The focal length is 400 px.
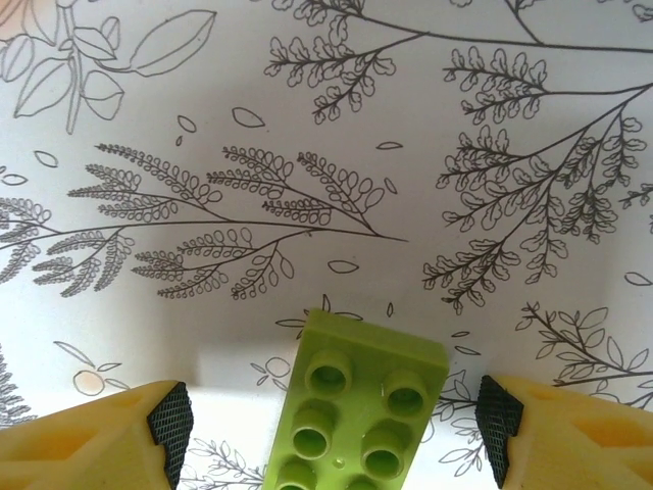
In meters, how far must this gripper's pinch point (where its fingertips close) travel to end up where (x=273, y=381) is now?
0.016

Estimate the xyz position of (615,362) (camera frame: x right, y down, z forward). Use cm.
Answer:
(6.3, 2.6, 8.7)

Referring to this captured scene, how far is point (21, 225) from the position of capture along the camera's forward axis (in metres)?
0.094

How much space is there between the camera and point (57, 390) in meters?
0.106

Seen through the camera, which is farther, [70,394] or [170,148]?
[70,394]

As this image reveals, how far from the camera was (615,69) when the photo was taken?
72 millimetres

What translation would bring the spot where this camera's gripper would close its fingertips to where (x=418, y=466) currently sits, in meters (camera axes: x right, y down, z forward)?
(0.021, 0.020, 0.007)

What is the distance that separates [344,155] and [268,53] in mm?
25

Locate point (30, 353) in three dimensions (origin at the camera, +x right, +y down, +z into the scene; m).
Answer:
(-0.079, 0.029, 0.104)

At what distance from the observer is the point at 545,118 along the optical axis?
0.247 ft

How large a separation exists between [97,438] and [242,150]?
0.058 metres

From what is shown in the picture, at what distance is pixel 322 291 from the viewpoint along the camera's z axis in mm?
90

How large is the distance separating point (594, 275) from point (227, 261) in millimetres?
79

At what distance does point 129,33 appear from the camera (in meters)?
0.079

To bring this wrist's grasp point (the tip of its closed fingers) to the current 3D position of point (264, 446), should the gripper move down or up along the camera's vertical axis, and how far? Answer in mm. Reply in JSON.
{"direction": "down", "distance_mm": 17}

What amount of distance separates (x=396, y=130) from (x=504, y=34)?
0.083 ft

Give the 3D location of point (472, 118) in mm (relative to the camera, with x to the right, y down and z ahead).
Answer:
(28, -24, 77)

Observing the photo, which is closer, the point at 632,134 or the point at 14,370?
the point at 632,134

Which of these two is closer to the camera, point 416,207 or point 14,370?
point 416,207

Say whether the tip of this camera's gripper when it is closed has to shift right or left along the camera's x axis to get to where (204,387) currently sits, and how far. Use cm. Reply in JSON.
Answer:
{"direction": "left", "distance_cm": 3.3}

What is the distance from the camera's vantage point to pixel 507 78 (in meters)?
0.074

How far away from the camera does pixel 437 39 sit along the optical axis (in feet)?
0.241

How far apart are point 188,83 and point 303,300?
2.05 inches

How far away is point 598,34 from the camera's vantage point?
70 millimetres
